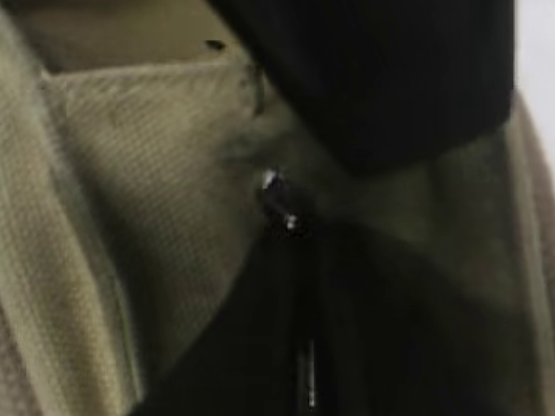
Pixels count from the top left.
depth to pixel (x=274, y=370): 8.3 cm.
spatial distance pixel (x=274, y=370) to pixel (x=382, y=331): 1.4 cm.
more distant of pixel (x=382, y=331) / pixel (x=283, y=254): Pixel (x=283, y=254).
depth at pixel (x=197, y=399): 7.8 cm.
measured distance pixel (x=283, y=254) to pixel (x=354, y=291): 1.5 cm.
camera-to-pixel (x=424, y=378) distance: 8.0 cm.
